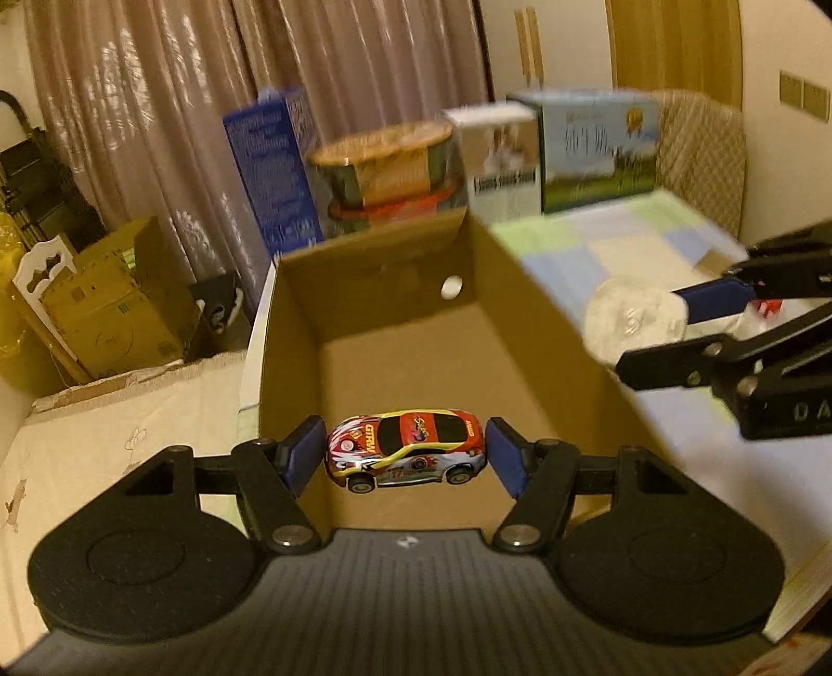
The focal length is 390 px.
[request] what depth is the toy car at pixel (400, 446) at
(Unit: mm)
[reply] approximately 134 millimetres
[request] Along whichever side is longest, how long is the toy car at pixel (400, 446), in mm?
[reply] approximately 58 millimetres
